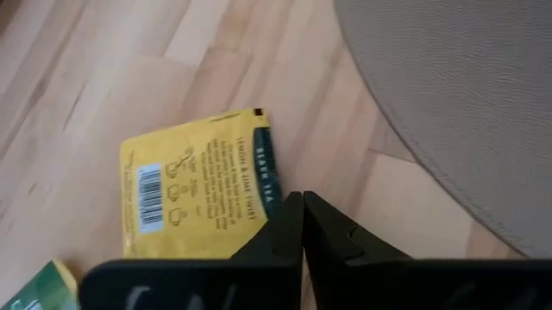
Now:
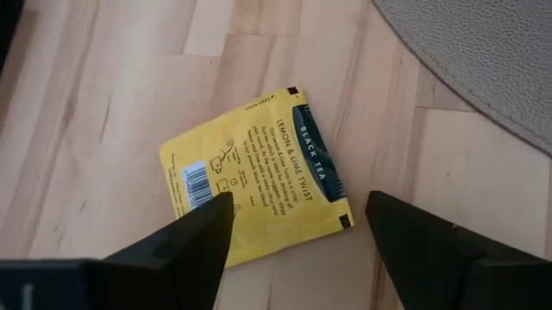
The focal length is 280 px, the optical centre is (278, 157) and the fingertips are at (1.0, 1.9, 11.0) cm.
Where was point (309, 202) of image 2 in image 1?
[251, 221]
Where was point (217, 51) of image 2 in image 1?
[196, 61]
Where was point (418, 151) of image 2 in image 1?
[362, 190]
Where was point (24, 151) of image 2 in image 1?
out of view
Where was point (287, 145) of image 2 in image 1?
[242, 163]
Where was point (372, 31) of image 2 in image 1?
[341, 70]
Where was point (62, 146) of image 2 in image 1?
[25, 124]
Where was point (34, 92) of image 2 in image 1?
[7, 66]
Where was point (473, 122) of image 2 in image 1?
[416, 174]
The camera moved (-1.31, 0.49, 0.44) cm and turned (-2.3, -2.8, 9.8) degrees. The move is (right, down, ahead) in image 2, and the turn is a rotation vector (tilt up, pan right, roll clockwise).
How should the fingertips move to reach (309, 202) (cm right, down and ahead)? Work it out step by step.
Same point in image 1: (251, 221)
Lens distortion: small
With the camera's turn undone = (251, 221) rotated by (2.3, 2.8, -9.8) degrees = (275, 212)
Parallax in x = 275 - 309 = -34 px
Pixels from centre = 275 - 278 = -3 px
Depth = (focal length · move right - pixels from centre · move ahead) / parallax = (280 · (-1.31) - (-3) · 0.44) / (-34) = (-366.8 - (-1.32)) / (-34) = -365.48 / (-34) = 10.7 cm
Right of the camera = (x - centre x) · depth / focal length = (309 - 278) · 10.7 / 280 = 1.2 cm
Down from the camera = (y - centre y) · depth / focal length = (202 - 157) · 10.7 / 280 = 1.7 cm
Offset = (right, down, depth) - fingertips = (1.2, 1.7, 10.7) - (1.0, 1.9, 11.0) = (0.2, -0.2, -0.3) cm
Would the fingertips close on that exact spot? yes
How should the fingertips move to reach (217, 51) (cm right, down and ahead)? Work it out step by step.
Same point in image 1: (196, 61)
Lens distortion: small
With the camera's turn undone = (196, 61) rotated by (2.3, 2.8, -9.8) degrees = (194, 64)
Parallax in x = 194 - 217 = -23 px
Pixels from centre = 194 - 278 = -84 px
Depth = (focal length · move right - pixels from centre · move ahead) / parallax = (280 · (-1.31) - (-84) · 0.44) / (-23) = (-366.8 - (-36.96)) / (-23) = -329.84 / (-23) = 14.3 cm
Right of the camera = (x - centre x) · depth / focal length = (217 - 278) · 14.3 / 280 = -3.1 cm
Down from the camera = (y - centre y) · depth / focal length = (51 - 157) · 14.3 / 280 = -5.4 cm
Offset = (right, down, depth) - fingertips = (-3.1, -5.4, 14.3) - (1.0, 1.9, 11.0) = (-4.1, -7.3, 3.3) cm
Would the fingertips close on that exact spot? no
